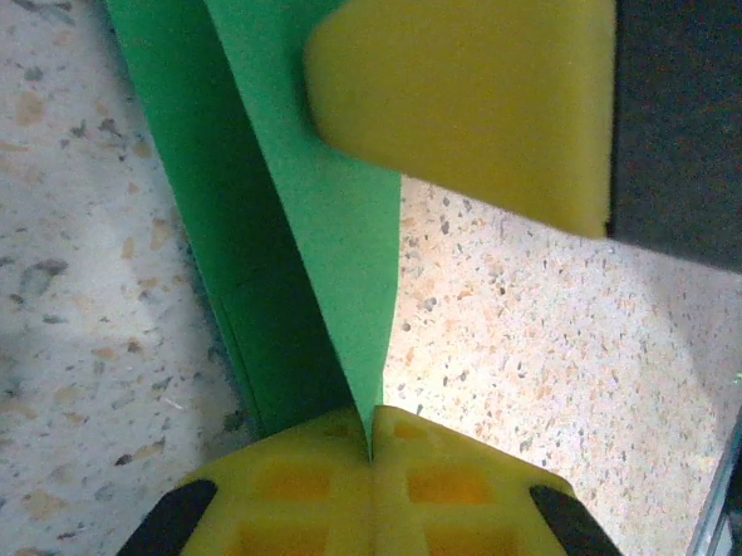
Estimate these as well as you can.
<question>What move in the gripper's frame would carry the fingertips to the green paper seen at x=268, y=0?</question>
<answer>Left: 0.6 in / up: 2.9 in / forward: 0.5 in.</answer>
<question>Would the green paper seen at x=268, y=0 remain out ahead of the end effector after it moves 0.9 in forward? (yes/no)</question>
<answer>No.</answer>
